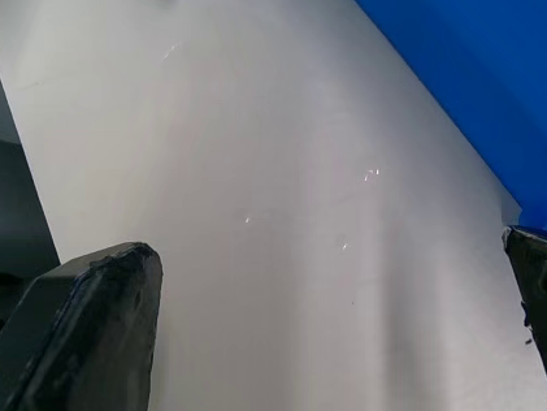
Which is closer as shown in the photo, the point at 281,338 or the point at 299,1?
the point at 281,338

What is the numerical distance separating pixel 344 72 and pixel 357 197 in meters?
0.06

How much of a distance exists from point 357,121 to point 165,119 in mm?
81

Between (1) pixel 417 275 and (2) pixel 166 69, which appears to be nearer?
(1) pixel 417 275

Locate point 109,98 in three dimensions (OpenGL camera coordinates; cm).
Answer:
(-7.2, 4.7, -23.0)

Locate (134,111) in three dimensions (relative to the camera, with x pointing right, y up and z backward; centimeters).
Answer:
(-6.0, 4.1, -22.4)

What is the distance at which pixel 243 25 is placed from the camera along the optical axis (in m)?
0.24

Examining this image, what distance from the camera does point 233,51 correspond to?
23.4cm

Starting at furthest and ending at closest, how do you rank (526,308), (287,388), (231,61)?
(231,61), (287,388), (526,308)

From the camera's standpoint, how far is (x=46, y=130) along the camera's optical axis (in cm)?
22.4

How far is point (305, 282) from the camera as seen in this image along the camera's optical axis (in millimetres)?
176

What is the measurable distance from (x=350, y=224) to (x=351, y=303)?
30 mm

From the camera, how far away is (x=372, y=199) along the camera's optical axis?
0.618 feet

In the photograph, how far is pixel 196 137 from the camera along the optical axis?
0.700 ft

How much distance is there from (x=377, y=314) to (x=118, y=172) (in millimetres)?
117

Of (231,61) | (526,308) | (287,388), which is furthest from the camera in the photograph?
(231,61)

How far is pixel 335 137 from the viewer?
0.20 metres

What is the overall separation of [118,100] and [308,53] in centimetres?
8.6

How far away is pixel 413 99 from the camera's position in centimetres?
20.9

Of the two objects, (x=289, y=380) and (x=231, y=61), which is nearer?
(x=289, y=380)

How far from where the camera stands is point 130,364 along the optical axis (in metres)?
0.08

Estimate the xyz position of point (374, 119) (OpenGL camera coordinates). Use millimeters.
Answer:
(41, 35, -207)

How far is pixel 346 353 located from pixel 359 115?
0.320 ft
